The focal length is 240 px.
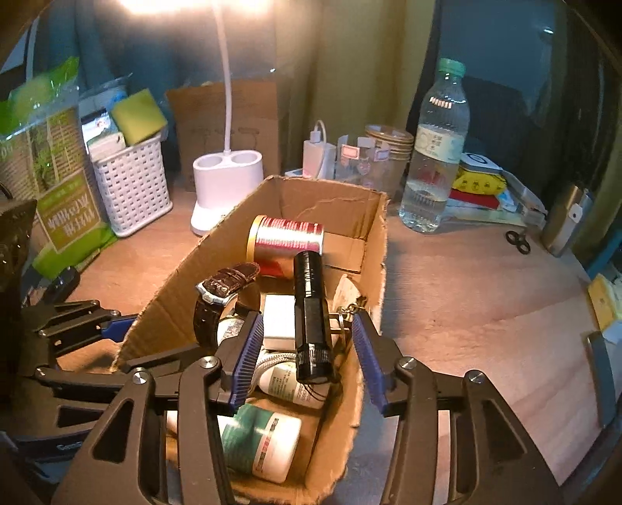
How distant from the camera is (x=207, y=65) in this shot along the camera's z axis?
0.282 metres

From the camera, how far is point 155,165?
253 millimetres

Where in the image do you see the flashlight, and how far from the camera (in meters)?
(309, 311), 0.134 meters

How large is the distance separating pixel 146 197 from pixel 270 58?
28.5 centimetres

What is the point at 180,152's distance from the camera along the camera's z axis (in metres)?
0.307

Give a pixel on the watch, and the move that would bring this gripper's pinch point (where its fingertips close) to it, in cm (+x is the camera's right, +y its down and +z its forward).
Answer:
(218, 299), offset (-5.3, -1.0, 0.1)

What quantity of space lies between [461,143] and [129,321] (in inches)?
14.22

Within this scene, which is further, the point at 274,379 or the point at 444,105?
the point at 444,105

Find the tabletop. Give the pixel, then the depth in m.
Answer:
(467, 295), 0.224 m

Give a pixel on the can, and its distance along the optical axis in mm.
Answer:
(288, 241), 184 mm

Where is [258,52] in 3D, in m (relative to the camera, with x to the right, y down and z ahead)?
(-0.078, -0.322, 0.277)

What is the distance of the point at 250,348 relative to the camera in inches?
3.60

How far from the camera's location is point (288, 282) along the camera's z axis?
0.725 feet

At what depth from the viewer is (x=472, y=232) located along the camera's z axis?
1.027 ft

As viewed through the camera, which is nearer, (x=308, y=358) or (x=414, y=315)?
(x=308, y=358)

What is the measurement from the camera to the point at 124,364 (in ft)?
0.294

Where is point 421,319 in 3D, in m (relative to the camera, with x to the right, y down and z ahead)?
(0.108, 0.062, 0.202)

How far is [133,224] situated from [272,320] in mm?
254

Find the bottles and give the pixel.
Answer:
(288, 385)

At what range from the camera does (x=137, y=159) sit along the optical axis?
0.223 m

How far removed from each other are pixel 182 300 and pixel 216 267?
1.70 inches

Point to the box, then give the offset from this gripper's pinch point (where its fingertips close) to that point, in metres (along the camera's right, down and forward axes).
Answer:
(383, 249), offset (0.052, -0.040, 0.034)

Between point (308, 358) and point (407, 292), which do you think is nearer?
point (308, 358)
